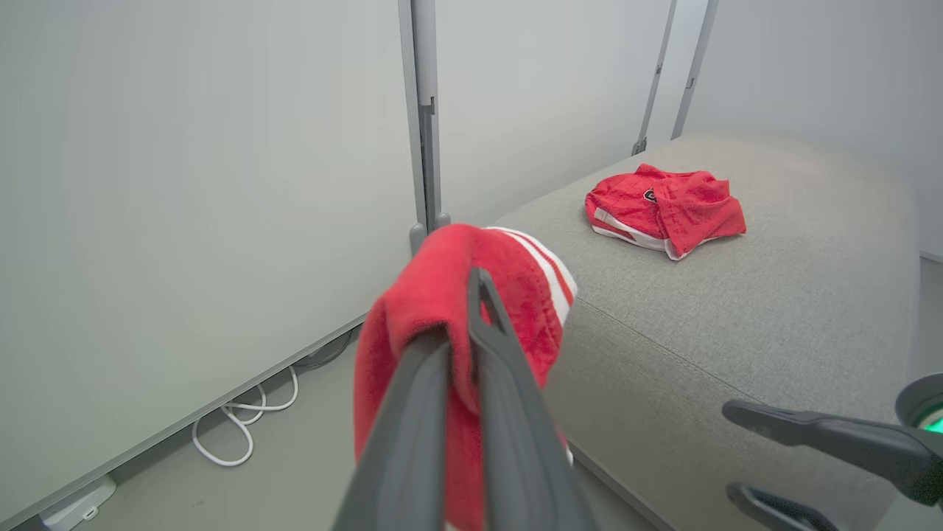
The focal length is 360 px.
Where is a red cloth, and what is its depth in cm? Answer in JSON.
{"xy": [666, 211], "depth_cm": 45.6}
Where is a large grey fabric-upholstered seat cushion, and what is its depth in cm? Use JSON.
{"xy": [770, 321], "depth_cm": 37.4}
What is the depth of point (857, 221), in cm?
55.0
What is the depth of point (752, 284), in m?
0.419
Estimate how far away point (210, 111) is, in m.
0.467
